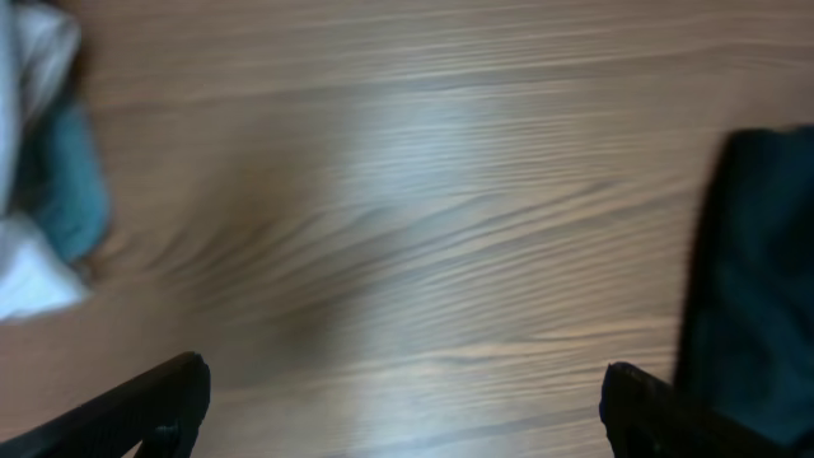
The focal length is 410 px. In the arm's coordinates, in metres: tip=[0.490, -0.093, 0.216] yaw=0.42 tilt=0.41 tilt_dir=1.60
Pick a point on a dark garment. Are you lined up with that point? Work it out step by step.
Dark garment: pixel (744, 370)
Spot straight below the gripper: (359, 252)
Error right in the picture ≈ 0.311 m
Error up in the picture ≈ -0.097 m
Picture right, in the arm's axes = (cos(yaw), sin(yaw)) = (cos(0.42), sin(0.42)) = (0.913, 0.408)
Picture up, in the arm's axes = (-sin(yaw), cos(yaw)) = (-0.408, 0.913)
Move = error right · picture right + error up · picture up = 0.311 · (0.913, 0.408) + (-0.097) · (-0.408, 0.913) = (0.324, 0.038) m
New position = tip + move = (0.490, -0.093) + (0.324, 0.038) = (0.814, -0.055) m
Distance to move = √(0.324² + 0.038²) = 0.326 m
Lined up (within 0.02 m)? 0.326 ≥ 0.02, so no
